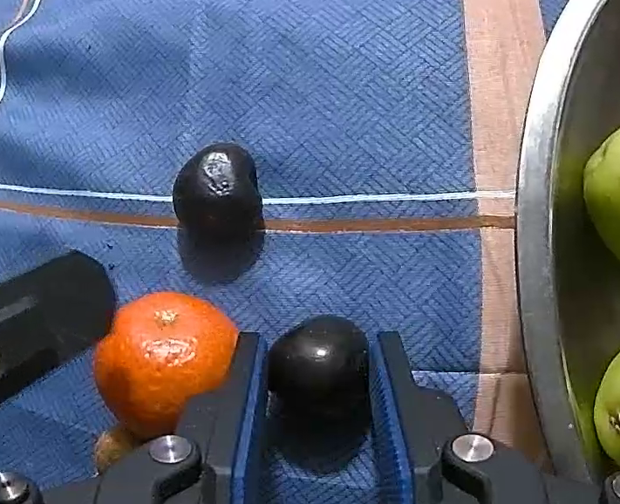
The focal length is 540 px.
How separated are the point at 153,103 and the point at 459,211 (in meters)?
0.109

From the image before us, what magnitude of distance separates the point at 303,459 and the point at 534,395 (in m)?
0.065

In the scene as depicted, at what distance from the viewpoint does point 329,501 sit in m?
0.132

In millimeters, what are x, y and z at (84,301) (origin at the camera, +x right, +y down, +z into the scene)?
(-41, 9, 91)

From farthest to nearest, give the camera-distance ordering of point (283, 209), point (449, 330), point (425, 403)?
point (283, 209)
point (449, 330)
point (425, 403)

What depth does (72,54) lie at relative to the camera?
0.615ft

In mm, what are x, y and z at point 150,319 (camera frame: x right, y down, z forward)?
(-39, 17, 127)

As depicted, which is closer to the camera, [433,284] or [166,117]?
[433,284]

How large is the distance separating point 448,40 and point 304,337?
9.7 cm

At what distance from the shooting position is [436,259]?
13.8 cm

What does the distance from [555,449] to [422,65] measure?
0.111 m

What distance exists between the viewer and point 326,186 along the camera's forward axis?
0.151m

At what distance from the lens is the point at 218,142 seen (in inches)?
5.93

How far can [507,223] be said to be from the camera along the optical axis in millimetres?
134

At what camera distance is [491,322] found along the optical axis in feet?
0.425

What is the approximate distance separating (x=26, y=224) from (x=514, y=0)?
0.186m

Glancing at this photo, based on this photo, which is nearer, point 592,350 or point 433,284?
point 592,350

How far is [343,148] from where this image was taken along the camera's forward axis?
152 millimetres

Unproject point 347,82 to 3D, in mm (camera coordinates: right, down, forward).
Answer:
(11, -51, 155)

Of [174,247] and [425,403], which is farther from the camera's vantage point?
[174,247]

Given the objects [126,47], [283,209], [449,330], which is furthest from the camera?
[126,47]

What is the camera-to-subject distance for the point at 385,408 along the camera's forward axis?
0.101m

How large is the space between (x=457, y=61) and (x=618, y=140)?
58 mm
